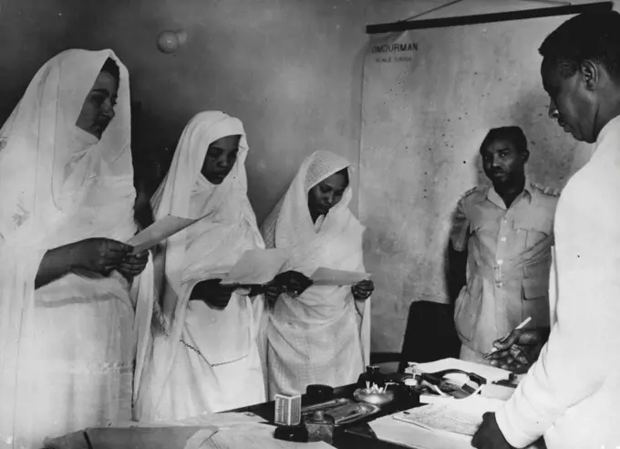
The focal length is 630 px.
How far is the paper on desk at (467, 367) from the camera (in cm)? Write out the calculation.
Edges: (409, 362), (508, 375)
Real size ~ 36.1 cm
Size in the image = sqrt((508 - 409)**2 + (375 - 362)**2) = 100 px
Distance = focal length * real size / size in the image = 630 * 36.1 / 100 = 227.4 cm
